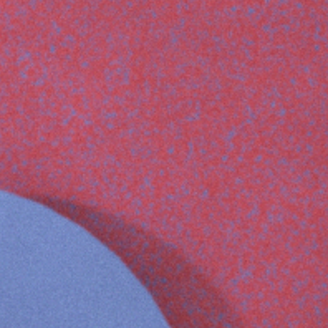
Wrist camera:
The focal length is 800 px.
how far is the spot at pixel (234, 128) from the spot at pixel (141, 278) in real life
=> About 72 mm.
Report the depth value at the spot at pixel (270, 227).
=> About 328 mm.
Range to the spot at pixel (234, 128)?
=> About 330 mm.
Is it more than 630 mm from the camera to the spot at pixel (169, 223)?
=> No.
I want to know how far the spot at pixel (220, 184) is from the camera.
=> About 329 mm.
Give me the range from the camera to the spot at pixel (141, 278).
=> About 328 mm.
